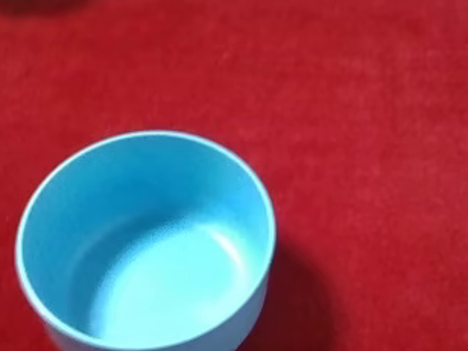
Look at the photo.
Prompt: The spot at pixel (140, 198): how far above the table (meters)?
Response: roughly 0.019 metres

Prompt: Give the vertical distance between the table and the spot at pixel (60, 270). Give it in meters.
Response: roughly 0.018 metres

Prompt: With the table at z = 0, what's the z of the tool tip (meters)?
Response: roughly 0.291 metres

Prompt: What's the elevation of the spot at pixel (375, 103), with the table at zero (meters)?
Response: roughly 0.000 metres

